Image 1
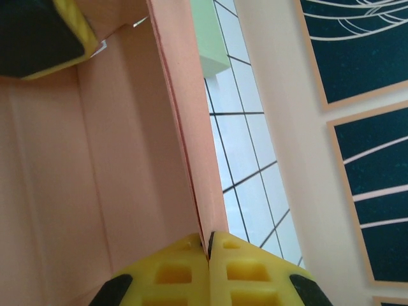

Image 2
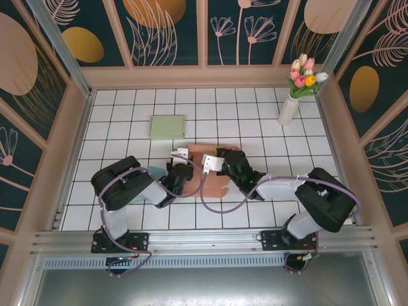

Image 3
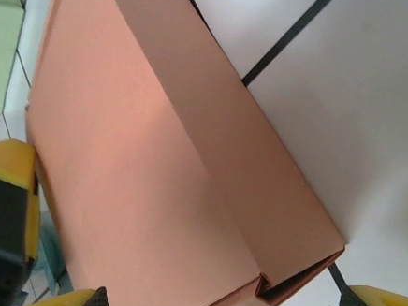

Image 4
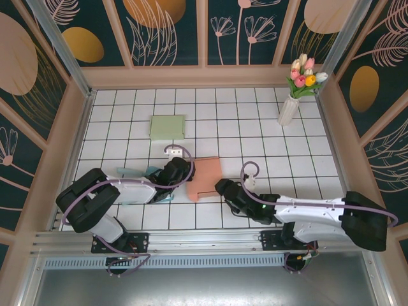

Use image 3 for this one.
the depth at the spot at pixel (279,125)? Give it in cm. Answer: Roughly 13.5 centimeters.
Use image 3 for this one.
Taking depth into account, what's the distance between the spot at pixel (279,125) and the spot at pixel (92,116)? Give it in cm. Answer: Estimated: 7.7 centimeters.
